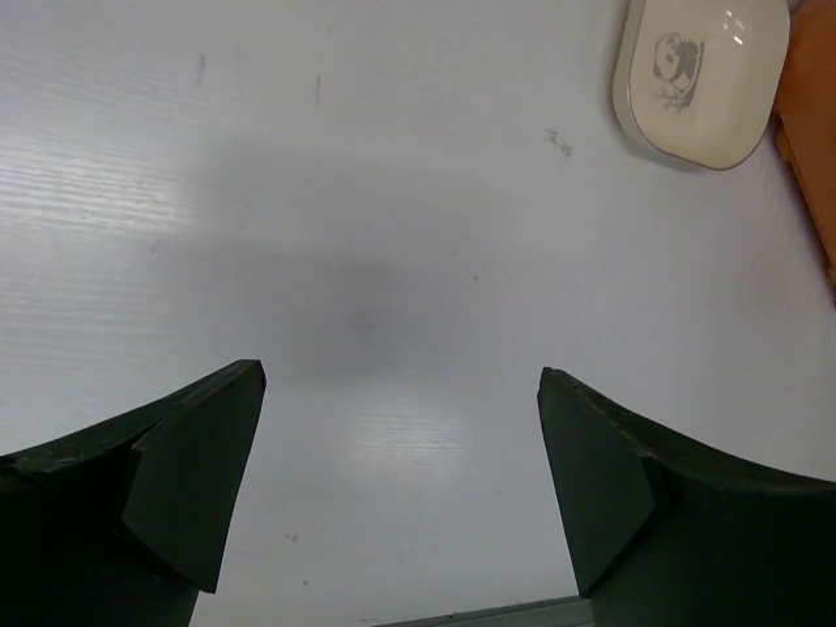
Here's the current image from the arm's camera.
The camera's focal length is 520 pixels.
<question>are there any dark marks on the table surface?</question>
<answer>yep, a few small ones</answer>
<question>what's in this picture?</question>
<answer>a mostly bare white tabletop seen between two dark gripper fingers, with a cream dish with a panda on it and part of something orange in the top right.</answer>
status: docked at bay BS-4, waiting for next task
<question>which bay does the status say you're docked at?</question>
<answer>the status says bay BS-4.</answer>
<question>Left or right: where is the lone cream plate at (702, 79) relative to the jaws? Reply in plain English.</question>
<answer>Easy: right.</answer>
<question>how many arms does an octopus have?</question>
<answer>an octopus has eight arms.</answer>
